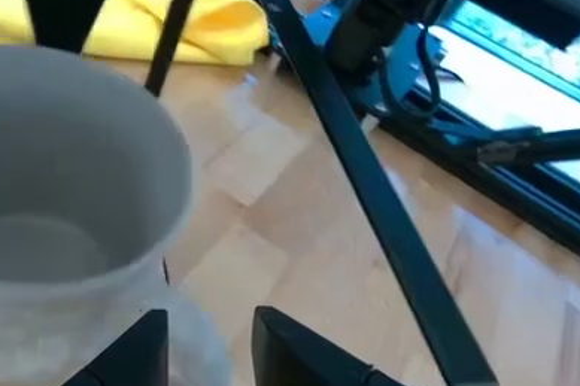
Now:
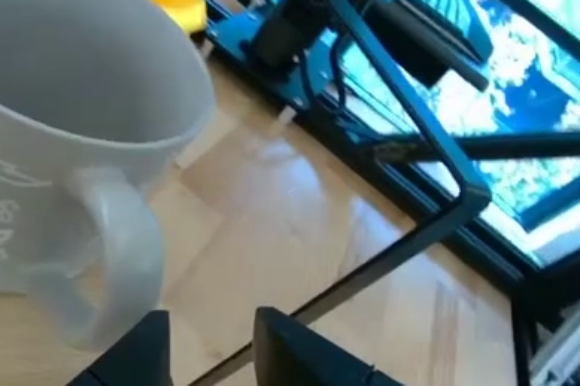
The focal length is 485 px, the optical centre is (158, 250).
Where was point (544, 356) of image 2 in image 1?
out of view
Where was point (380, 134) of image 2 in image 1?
[488, 131]
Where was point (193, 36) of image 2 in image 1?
[258, 53]
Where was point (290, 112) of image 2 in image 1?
[371, 120]
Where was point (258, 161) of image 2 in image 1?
[334, 183]
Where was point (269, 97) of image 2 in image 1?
[346, 106]
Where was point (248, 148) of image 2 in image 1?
[322, 168]
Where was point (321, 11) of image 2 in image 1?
[399, 4]
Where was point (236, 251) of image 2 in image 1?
[305, 293]
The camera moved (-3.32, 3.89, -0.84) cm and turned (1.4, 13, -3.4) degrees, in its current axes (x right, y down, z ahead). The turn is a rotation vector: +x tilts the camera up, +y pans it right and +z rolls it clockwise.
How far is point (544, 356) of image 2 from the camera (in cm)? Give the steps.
Match in image 1: out of view, so can't triangulate
Estimated depth ≈ 42.2 cm
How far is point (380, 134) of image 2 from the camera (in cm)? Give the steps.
Match in image 1: (488, 131)
Lens distortion: small
Corrected for the turn = (488, 131) rotated by (-1.4, -13, 3.4) degrees = (350, 171)
Shift in y = 171 − 134 = 37 px
Pixels from centre = 171 − 250 = -79 px
Depth = (focal length × move down − pixels from centre × move ahead) ÷ shift = (485 × 3.89 − (-79) × (-0.84)) ÷ 37 = (1886.65 − 66.36) ÷ 37 = 1820.29 ÷ 37 = 49.2 cm
